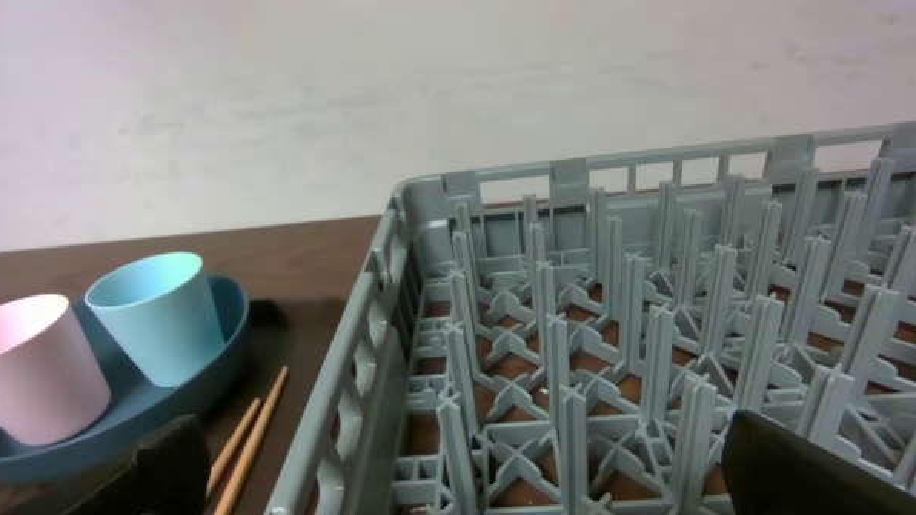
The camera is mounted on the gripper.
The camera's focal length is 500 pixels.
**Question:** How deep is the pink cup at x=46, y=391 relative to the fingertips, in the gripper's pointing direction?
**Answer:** 177 mm

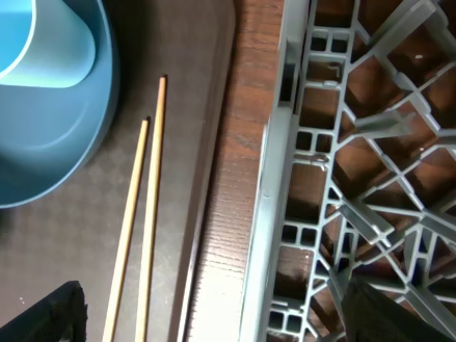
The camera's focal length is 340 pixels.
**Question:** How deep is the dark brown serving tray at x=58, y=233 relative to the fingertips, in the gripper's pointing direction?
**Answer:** 175 mm

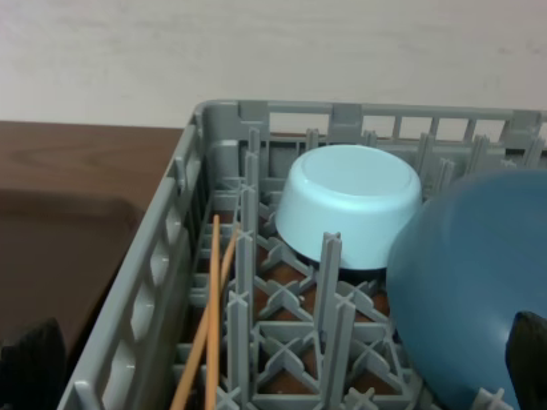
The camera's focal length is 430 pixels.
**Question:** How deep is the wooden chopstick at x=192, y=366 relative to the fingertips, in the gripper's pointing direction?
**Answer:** 119 mm

